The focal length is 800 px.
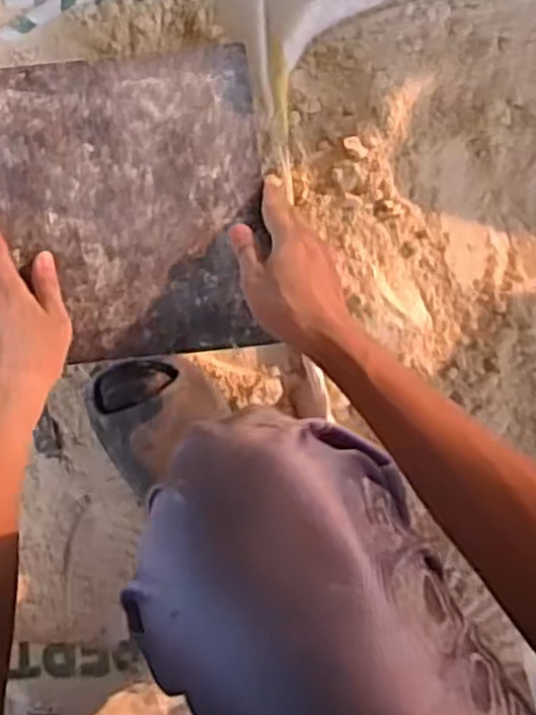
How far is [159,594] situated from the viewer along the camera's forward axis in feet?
0.985

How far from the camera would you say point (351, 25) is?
772mm

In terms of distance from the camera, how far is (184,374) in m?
0.728

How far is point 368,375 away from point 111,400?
0.274 m

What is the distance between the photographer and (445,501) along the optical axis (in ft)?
1.619

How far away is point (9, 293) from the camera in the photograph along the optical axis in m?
0.584

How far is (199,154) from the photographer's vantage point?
63.5 centimetres

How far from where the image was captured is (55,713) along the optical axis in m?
0.689

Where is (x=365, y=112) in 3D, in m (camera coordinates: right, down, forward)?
(0.092, -0.234, 0.755)

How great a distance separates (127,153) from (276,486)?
40.3cm

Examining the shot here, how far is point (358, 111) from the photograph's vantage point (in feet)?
2.479

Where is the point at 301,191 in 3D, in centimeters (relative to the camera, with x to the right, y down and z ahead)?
(3.0, -15.8, 75.3)

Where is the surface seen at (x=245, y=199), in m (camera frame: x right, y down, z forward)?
(-0.018, -0.128, 0.639)

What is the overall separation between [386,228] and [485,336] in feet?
0.433

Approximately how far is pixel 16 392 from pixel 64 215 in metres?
0.161

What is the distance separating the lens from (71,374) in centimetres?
72.5
